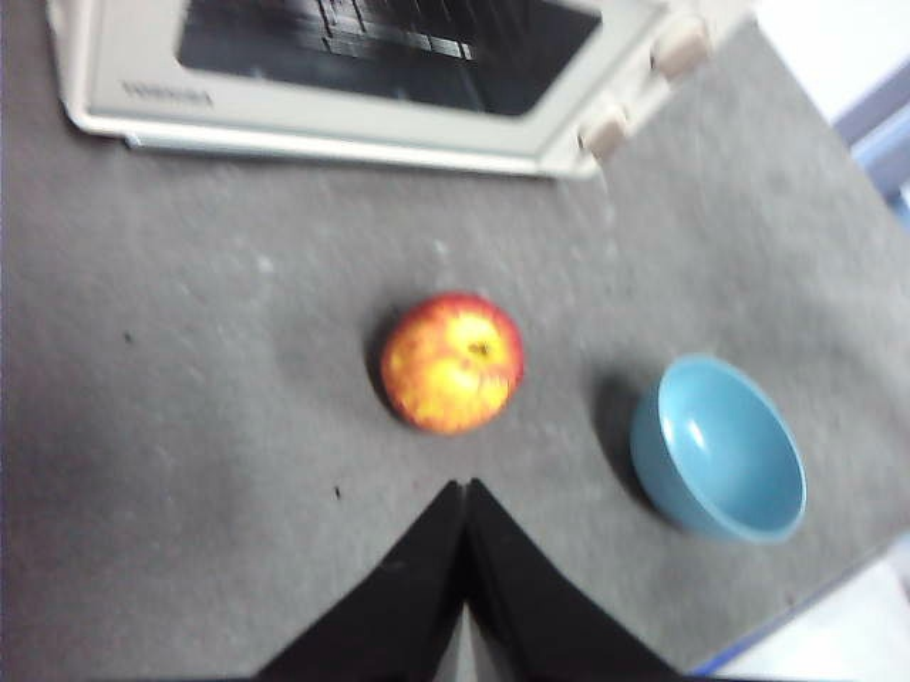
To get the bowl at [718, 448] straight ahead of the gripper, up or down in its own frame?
Down.
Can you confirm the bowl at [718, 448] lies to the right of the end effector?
Yes.
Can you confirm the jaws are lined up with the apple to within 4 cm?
No.
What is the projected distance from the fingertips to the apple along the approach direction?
19 cm.
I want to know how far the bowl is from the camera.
46 cm.
